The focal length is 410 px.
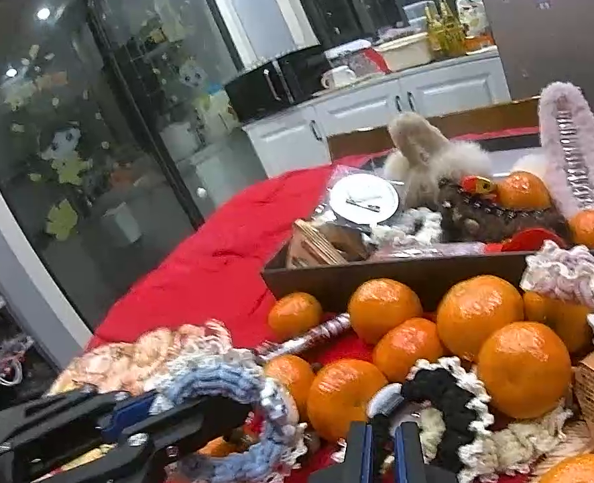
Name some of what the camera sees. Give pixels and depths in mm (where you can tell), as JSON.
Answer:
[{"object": "black-and-cream crocheted scrunchie", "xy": [450, 404], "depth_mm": 137}, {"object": "dark glass doors", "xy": [68, 95]}]

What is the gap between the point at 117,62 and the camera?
1694 mm

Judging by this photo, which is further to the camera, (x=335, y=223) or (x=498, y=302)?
(x=335, y=223)

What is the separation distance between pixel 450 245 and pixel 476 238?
0.026 meters

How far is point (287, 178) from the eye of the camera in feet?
2.240

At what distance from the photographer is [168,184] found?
1927mm

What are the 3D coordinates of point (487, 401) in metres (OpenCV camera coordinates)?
(0.071, 0.059, 0.134)

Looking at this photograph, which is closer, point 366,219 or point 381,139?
point 366,219

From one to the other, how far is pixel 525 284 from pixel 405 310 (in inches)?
2.94

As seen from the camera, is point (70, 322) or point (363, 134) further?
point (70, 322)

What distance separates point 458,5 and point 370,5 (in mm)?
598

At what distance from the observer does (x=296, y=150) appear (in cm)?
205.2

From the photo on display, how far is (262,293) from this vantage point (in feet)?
1.168

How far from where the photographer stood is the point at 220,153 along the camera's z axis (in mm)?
2217

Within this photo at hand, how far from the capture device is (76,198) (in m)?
1.540

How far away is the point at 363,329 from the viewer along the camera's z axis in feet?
0.731

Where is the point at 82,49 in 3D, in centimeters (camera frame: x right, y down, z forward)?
(-101.1, -91.6, 156.5)

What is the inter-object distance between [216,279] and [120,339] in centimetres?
13.3
